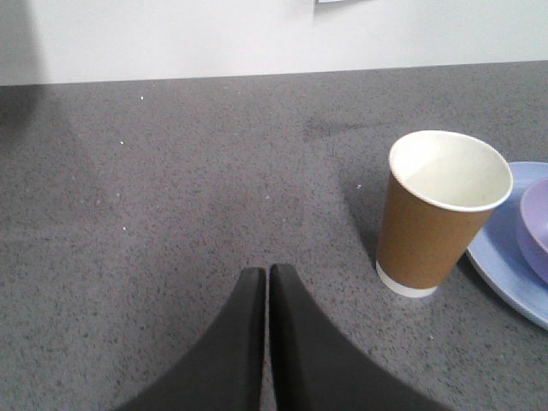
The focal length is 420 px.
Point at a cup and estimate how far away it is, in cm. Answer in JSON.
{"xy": [437, 215], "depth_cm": 29.6}
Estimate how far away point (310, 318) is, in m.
0.087
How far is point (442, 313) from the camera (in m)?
0.370
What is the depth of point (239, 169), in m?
0.509
